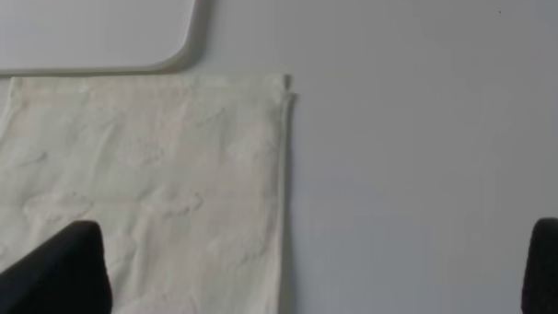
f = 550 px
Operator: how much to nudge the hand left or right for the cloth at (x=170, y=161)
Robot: Best guess: 10.3 centimetres left.
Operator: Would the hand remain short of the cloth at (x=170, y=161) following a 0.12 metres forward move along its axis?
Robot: Yes
